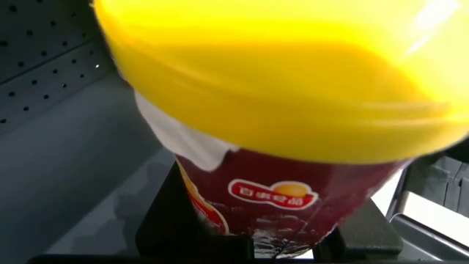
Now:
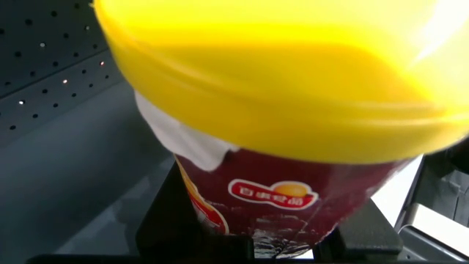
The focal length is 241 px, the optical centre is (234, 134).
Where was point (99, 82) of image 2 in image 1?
[89, 73]
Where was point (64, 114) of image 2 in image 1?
[54, 106]
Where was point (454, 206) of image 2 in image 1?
[444, 192]
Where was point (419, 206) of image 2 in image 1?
[410, 194]
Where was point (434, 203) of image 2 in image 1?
[424, 190]
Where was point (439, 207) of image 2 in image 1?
[429, 194]
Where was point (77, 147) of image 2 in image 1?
[70, 141]
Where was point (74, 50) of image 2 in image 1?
[62, 39]
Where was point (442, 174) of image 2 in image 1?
[431, 162]
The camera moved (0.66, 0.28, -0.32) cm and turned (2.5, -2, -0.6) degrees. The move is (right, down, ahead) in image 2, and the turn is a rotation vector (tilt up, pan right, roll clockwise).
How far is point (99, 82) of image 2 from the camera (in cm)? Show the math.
In image 1: (89, 73)
Lens distortion: small
Corrected for the turn = (89, 73) rotated by (-2.5, 2, 0.6) degrees = (102, 84)
Shift in x = 102 - 99 = 3 px, too small to triangulate
Estimated depth ≈ 33.0 cm
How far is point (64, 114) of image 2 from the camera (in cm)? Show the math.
In image 1: (54, 106)
Lens distortion: small
Corrected for the turn = (54, 106) rotated by (-2.5, 2, 0.6) degrees = (68, 115)
Shift in x = 68 - 64 = 4 px, too small to triangulate
Estimated depth ≈ 30.8 cm
